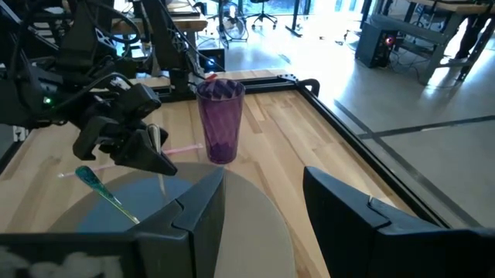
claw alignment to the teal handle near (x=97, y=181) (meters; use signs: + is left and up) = +0.227, -0.134
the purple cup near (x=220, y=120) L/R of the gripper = left
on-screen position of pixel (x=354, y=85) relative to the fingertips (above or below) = above
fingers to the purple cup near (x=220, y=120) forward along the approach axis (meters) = 0.339
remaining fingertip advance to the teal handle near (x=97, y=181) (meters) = 0.223
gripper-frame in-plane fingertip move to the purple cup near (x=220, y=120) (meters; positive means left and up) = +0.055, -0.075
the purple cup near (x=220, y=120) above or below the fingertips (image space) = above
